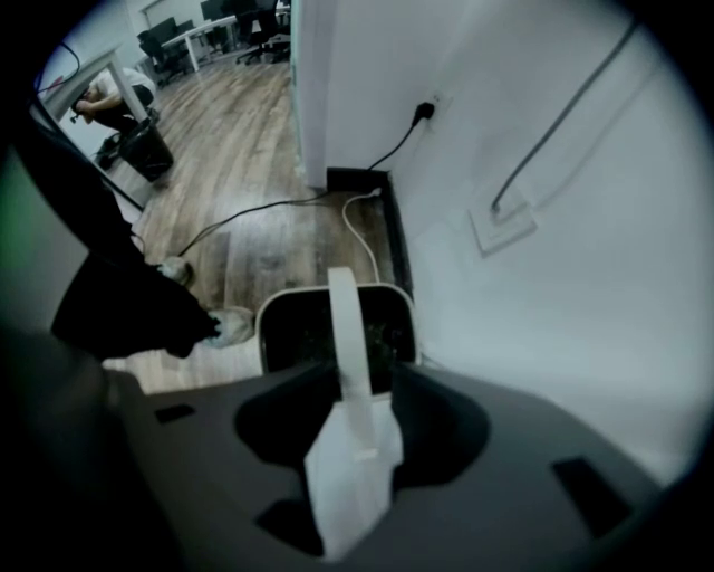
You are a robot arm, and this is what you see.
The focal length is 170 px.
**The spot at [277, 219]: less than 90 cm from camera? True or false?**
True.

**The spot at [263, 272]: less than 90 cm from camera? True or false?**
True.

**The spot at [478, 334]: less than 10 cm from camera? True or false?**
False.

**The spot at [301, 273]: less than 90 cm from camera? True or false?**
True.

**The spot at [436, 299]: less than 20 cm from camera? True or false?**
False.

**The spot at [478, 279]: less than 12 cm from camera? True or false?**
False.

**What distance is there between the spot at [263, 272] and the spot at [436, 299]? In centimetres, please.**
46.8 cm.

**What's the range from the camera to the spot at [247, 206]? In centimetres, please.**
49.4 cm.

